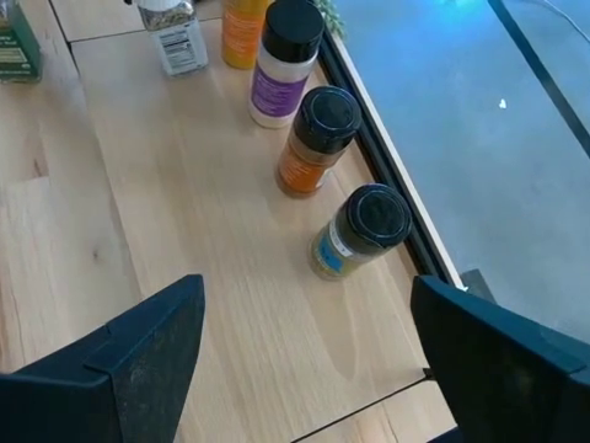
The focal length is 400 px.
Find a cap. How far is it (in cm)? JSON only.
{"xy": [294, 26], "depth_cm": 28.7}
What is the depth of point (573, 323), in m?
1.29
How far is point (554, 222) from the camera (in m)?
1.42
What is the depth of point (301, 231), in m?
0.35
